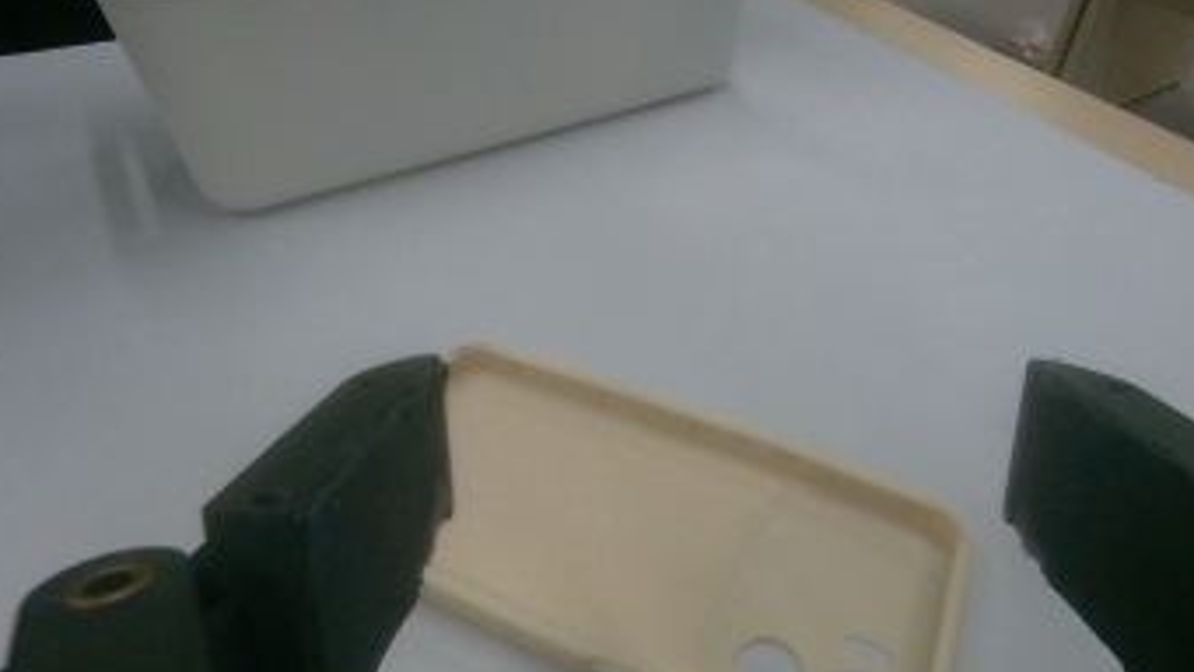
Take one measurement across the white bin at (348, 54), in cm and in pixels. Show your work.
True span ≈ 25.5 cm
Edge pixels: (138, 68), (726, 68)
Apparent span = 726 - 138 = 588 px
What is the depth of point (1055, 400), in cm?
8.7
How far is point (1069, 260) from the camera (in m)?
0.311
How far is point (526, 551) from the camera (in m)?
0.209
